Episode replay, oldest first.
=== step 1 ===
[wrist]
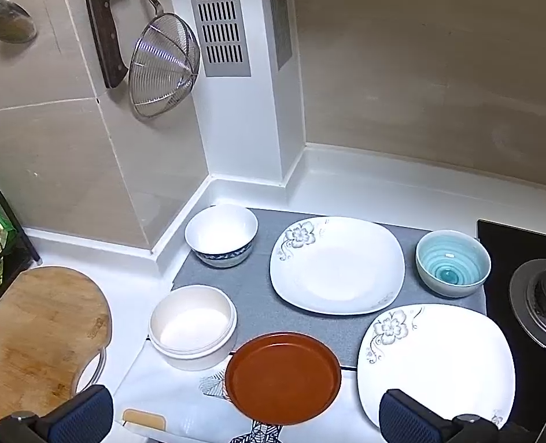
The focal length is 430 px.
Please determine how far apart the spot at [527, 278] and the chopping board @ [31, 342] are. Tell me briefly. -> Around 85.0 cm, point to point.
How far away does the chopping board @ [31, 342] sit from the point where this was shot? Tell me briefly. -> The depth is 62.1 cm.
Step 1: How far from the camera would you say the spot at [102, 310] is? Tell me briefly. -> Looks like 66.3 cm.
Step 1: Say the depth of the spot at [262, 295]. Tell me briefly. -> The camera is 67.1 cm from the spot at [262, 295].
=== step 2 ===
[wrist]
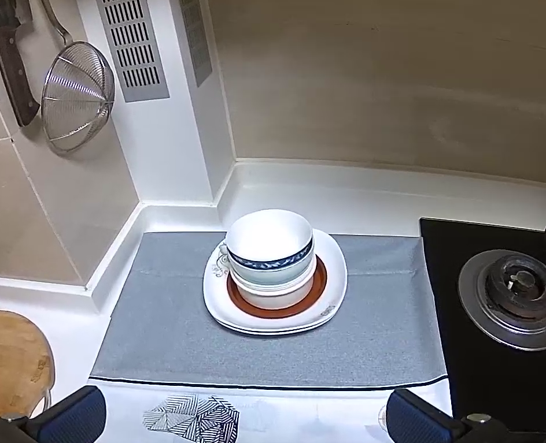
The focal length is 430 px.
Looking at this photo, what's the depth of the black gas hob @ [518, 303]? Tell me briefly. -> The camera is 57.0 cm from the black gas hob @ [518, 303].
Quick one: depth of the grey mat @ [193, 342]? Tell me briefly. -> Maybe 60.7 cm.
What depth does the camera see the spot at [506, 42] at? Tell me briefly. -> Depth: 62.5 cm.
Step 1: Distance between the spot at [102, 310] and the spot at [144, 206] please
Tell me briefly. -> I'd say 18.8 cm.
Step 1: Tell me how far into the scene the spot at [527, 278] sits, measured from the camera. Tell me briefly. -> 65.5 cm or so.
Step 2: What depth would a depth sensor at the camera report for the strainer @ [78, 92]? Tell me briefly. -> I'd say 52.8 cm.
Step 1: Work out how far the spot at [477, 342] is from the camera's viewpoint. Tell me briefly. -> Somewhere near 54.8 cm.
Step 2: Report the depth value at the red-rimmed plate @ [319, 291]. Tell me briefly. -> Roughly 63.7 cm.
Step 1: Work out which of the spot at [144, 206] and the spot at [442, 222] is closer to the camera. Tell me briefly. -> The spot at [144, 206] is closer to the camera.
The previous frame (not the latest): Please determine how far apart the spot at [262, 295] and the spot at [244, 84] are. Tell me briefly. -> Roughly 35.1 cm in a straight line.
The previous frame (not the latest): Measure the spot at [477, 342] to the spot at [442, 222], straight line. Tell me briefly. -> roughly 28.7 cm
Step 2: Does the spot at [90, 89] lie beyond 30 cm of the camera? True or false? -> true
